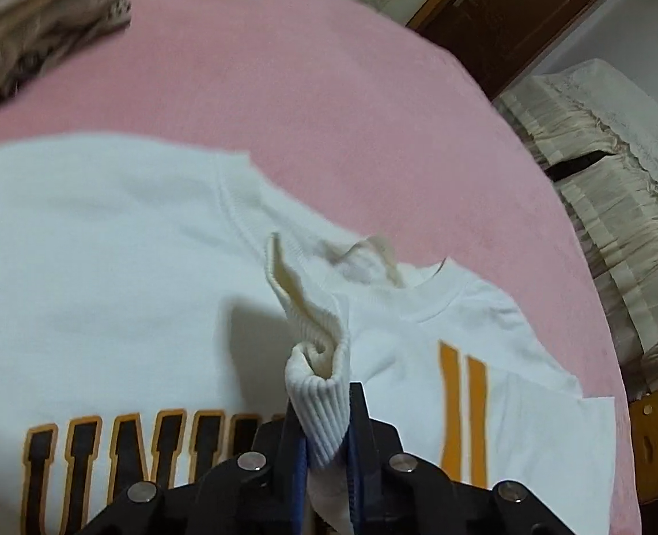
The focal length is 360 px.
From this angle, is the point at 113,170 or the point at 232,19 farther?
the point at 232,19

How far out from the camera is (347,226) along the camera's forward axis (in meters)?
0.232

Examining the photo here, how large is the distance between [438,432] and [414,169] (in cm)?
25.1

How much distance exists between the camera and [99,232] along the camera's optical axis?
0.133 m

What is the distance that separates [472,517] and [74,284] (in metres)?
0.153

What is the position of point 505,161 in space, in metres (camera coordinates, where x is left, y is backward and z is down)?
(-0.326, -0.584, -0.204)

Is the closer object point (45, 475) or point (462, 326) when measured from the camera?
point (45, 475)

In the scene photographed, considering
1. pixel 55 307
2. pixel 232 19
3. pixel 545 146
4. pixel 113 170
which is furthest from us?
pixel 545 146

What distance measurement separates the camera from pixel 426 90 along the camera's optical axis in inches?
23.05

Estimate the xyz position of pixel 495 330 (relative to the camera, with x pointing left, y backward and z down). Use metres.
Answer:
(-0.131, -0.254, 0.046)

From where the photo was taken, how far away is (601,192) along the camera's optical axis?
101.2cm

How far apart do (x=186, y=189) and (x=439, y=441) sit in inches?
7.40

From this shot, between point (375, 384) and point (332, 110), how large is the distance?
10.40 inches

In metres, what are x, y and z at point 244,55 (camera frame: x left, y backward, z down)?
(0.086, -0.315, -0.224)

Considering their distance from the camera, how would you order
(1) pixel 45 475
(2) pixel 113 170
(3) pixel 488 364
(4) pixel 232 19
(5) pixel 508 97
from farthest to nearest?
(5) pixel 508 97 > (4) pixel 232 19 > (3) pixel 488 364 > (2) pixel 113 170 > (1) pixel 45 475

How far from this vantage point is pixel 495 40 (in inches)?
85.80

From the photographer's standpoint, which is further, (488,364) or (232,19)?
(232,19)

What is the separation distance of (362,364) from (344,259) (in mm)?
62

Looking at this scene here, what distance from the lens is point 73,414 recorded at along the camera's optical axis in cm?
9.2

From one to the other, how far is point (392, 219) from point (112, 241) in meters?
0.195

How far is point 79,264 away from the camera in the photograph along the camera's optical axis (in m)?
0.121

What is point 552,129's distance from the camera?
4.217 feet

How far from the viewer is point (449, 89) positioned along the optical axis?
728mm
